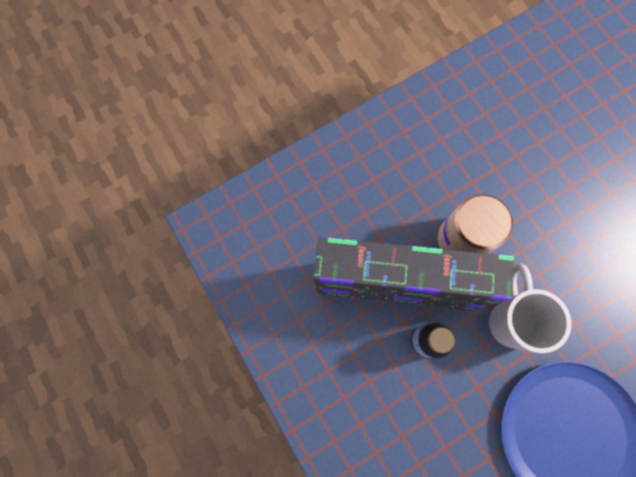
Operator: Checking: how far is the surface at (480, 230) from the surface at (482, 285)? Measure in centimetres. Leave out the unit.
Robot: 9.8
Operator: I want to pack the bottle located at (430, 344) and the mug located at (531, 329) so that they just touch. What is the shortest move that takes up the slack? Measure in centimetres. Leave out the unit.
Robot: 6.6
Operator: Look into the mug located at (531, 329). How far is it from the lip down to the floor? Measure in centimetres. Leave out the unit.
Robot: 8.7
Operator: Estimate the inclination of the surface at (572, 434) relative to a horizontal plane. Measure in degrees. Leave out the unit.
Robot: 0
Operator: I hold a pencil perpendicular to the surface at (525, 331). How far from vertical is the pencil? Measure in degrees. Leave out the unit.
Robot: 1
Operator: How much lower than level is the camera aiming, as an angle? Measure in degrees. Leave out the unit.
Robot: 77
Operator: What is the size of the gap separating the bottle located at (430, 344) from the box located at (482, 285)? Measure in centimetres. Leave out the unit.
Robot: 2.8
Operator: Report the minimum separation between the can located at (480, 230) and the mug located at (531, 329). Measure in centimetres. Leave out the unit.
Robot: 3.6
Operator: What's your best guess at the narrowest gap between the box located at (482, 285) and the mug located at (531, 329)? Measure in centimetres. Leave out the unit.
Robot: 2.4
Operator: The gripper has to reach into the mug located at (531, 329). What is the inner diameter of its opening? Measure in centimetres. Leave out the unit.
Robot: 6.9
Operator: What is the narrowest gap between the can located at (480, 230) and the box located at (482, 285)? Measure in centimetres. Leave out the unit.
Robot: 1.8
